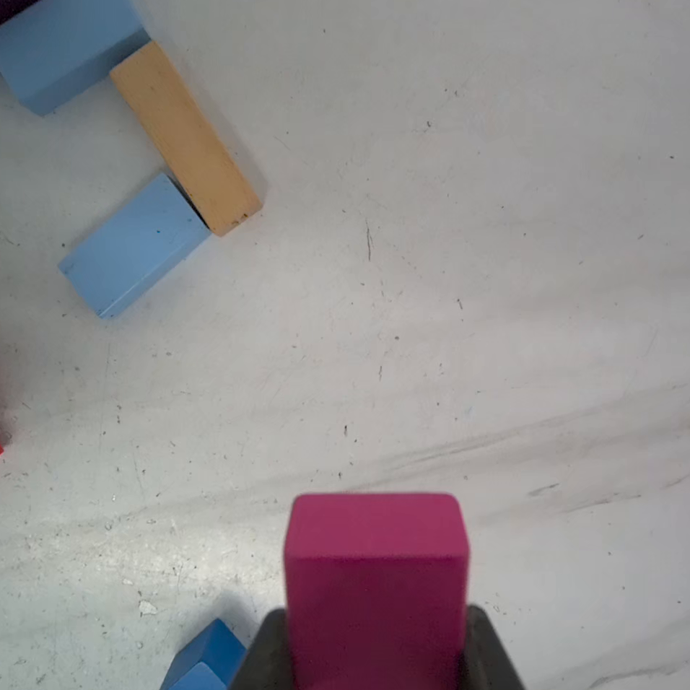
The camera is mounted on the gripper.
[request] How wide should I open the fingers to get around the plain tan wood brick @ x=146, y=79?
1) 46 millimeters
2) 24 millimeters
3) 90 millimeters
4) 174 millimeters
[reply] 2)
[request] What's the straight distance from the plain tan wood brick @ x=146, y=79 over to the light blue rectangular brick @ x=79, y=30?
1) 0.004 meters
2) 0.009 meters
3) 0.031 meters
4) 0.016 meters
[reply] 3)
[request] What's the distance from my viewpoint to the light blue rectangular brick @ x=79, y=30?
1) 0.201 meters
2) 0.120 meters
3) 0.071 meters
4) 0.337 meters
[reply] 1)
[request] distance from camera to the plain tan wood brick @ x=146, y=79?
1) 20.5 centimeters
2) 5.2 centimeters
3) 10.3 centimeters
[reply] 1)
